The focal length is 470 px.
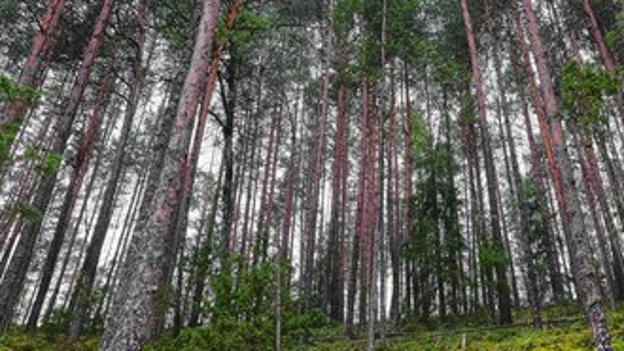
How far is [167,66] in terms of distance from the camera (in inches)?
669

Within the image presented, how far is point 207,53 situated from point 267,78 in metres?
14.2

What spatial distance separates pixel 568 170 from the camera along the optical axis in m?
5.42

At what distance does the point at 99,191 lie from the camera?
27.9 m

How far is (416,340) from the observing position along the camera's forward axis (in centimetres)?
1346

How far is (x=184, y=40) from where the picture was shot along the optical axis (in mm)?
12361

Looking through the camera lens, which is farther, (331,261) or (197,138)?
(331,261)

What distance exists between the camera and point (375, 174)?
517 inches

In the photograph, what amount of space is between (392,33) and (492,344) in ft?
28.9

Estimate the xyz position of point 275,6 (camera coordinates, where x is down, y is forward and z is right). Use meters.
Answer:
(-5.34, 15.31, -1.03)

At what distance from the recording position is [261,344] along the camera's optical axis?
9.75 metres

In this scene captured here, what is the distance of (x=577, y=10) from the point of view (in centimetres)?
1355

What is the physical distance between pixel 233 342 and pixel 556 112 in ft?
24.3

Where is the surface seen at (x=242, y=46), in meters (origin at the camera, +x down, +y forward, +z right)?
(-3.47, 13.12, -1.74)

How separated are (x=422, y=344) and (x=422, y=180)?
7.82m

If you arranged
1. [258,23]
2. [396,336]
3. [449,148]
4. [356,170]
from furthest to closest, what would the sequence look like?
[356,170] → [449,148] → [396,336] → [258,23]

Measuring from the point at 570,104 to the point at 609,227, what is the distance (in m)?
10.6

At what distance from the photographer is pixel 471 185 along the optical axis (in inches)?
749

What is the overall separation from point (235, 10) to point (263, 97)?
13.0 meters

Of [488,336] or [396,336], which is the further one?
[396,336]

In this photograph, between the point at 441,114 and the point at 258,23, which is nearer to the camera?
the point at 258,23

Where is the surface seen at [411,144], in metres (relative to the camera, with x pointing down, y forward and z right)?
(-1.13, 16.96, 3.75)

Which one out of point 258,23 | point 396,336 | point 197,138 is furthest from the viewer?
point 396,336
